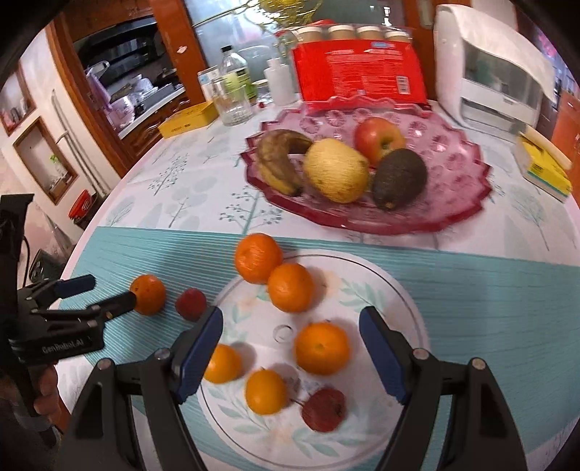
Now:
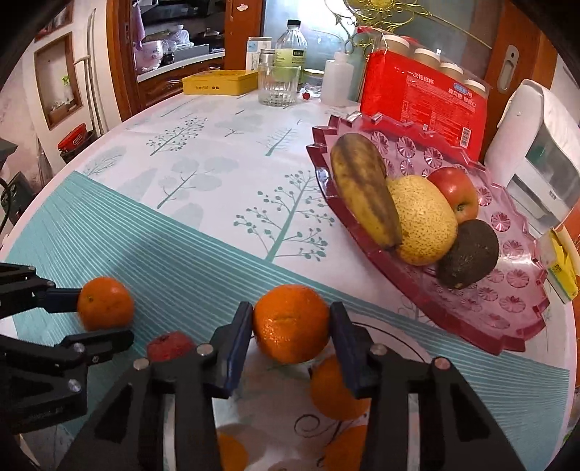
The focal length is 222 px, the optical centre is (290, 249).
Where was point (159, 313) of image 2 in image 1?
[183, 287]
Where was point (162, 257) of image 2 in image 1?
[179, 254]
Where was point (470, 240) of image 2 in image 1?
[386, 167]
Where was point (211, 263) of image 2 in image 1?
[209, 247]
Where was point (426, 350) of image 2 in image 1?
[375, 262]
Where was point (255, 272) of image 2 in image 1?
[237, 243]
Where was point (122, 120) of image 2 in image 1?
[121, 176]
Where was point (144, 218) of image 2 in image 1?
[161, 237]
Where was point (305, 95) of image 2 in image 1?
[260, 104]
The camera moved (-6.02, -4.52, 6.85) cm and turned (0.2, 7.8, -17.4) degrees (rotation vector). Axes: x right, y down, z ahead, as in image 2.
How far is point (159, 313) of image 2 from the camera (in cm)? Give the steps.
Same point in image 1: (183, 287)
Lens distortion: too large to triangulate
Estimated depth: about 13.4 cm
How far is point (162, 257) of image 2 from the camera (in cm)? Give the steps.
Same point in image 1: (179, 254)
Lens distortion: too large to triangulate
Estimated depth: about 16.0 cm
